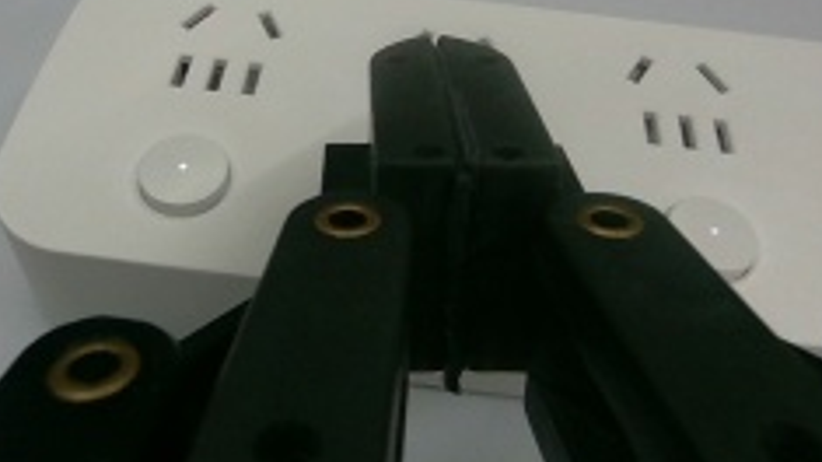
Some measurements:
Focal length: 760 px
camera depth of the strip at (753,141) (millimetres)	136
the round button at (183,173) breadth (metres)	0.014
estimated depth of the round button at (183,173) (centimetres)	12.1
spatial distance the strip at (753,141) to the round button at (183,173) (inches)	3.9
